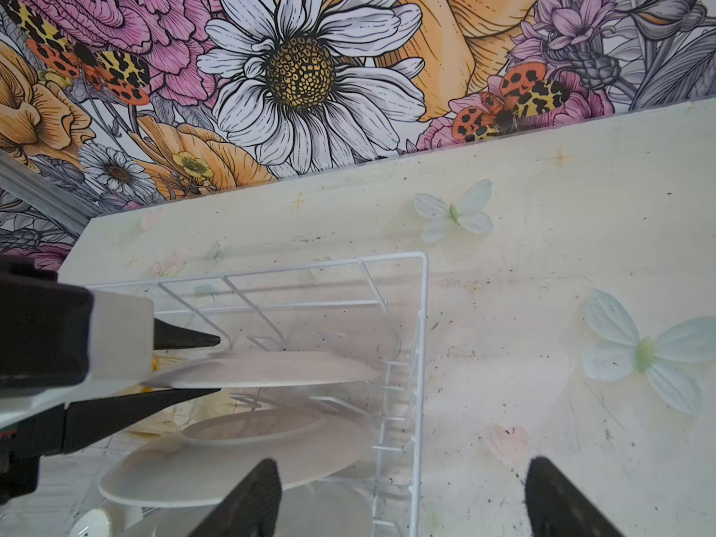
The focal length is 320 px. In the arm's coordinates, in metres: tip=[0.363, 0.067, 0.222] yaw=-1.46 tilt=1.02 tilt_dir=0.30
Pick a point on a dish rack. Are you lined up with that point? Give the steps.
Dish rack: at (345, 306)
Spot straight below the gripper: (474, 485)
Error right in the picture ≈ -0.132 m
Error up in the picture ≈ 0.177 m
Picture right, in the arm's axes = (cos(yaw), sin(yaw)) = (cos(-1.46), sin(-1.46)) = (0.111, -0.994)
Picture up, in the arm's axes = (-sin(yaw), cos(yaw)) = (0.994, 0.111)
Move = error right · picture right + error up · picture up = -0.132 · (0.111, -0.994) + 0.177 · (0.994, 0.111) = (0.161, 0.151) m
New position = tip + move = (0.363, 0.067) + (0.161, 0.151) = (0.524, 0.218) m
Length of the move = √(0.161² + 0.151²) = 0.221 m
Lined up (within 0.02 m)? 0.221 ≥ 0.02, so no
